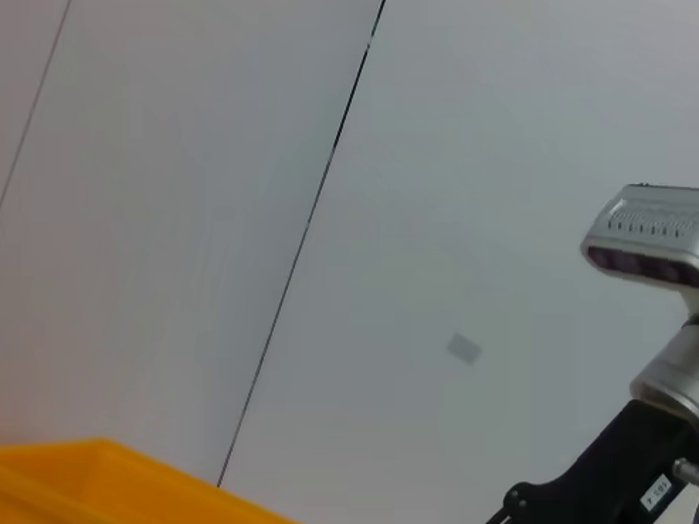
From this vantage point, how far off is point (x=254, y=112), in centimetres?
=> 74.1 cm
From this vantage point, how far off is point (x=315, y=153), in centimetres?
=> 86.1 cm
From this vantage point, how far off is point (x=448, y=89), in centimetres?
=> 86.2 cm
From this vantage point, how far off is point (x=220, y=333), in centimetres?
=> 79.7 cm
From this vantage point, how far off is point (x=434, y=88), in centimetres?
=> 86.7 cm
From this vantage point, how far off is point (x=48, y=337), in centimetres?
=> 59.0 cm
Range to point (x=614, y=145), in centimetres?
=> 80.9 cm
